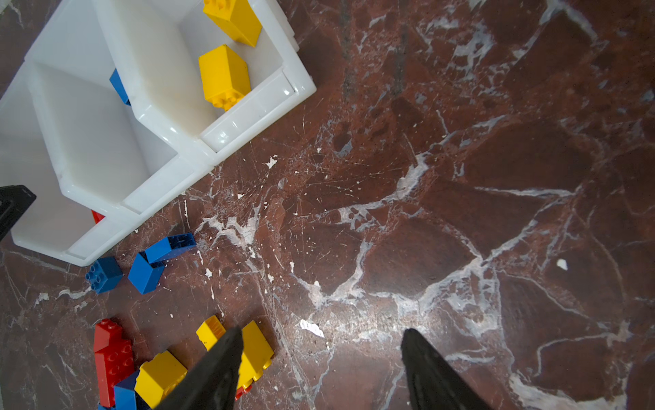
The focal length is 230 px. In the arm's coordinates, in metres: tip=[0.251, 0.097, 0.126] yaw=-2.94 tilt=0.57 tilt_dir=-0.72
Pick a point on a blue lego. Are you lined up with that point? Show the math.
Blue lego: at (171, 246)
Where the gripper would land: (365, 263)
Gap right in the image ≈ -0.203 m
Gap up in the image ≈ 0.007 m
Image right, in the arm's axes = (cos(yaw), sin(yaw)) = (cos(-2.94), sin(-2.94)) = (-0.980, -0.200)
Image up, in the arm's axes = (-sin(yaw), cos(yaw)) = (0.200, -0.980)
Move = gap right × image right + gap up × image up = -0.203 × (-0.980, -0.200) + 0.007 × (0.200, -0.980) = (0.200, 0.034) m
Goal = tip + move = (0.251, 0.097) + (0.200, 0.034) = (0.451, 0.131) m
Length of the move = √(0.200² + 0.034²) = 0.203 m
Lined up (within 0.02 m)? 0.203 ≥ 0.02, so no
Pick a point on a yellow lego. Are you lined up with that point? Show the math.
Yellow lego: at (162, 373)
Where the gripper would land: (365, 263)
Gap right in the image ≈ -0.232 m
Gap up in the image ≈ -0.136 m
Image right, in the arm's axes = (cos(yaw), sin(yaw)) = (cos(-2.94), sin(-2.94)) = (-0.980, -0.200)
Image up, in the arm's axes = (-sin(yaw), cos(yaw)) = (0.200, -0.980)
Move = gap right × image right + gap up × image up = -0.232 × (-0.980, -0.200) + (-0.136) × (0.200, -0.980) = (0.200, 0.180) m
Goal = tip + move = (0.251, 0.097) + (0.200, 0.180) = (0.451, 0.277) m
Length of the move = √(0.200² + 0.180²) = 0.269 m
Lined up (within 0.02 m)? 0.269 ≥ 0.02, so no
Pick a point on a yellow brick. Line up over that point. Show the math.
Yellow brick: at (223, 67)
Where the gripper would land: (365, 263)
Gap right in the image ≈ -0.119 m
Gap up in the image ≈ 0.164 m
Image right, in the arm's axes = (cos(yaw), sin(yaw)) = (cos(-2.94), sin(-2.94)) = (-0.980, -0.200)
Image up, in the arm's axes = (-sin(yaw), cos(yaw)) = (0.200, -0.980)
Move = gap right × image right + gap up × image up = -0.119 × (-0.980, -0.200) + 0.164 × (0.200, -0.980) = (0.149, -0.137) m
Goal = tip + move = (0.251, 0.097) + (0.149, -0.137) = (0.400, -0.040) m
Length of the move = √(0.149² + (-0.137)²) = 0.202 m
Lined up already (within 0.02 m)? 0.202 ≥ 0.02, so no
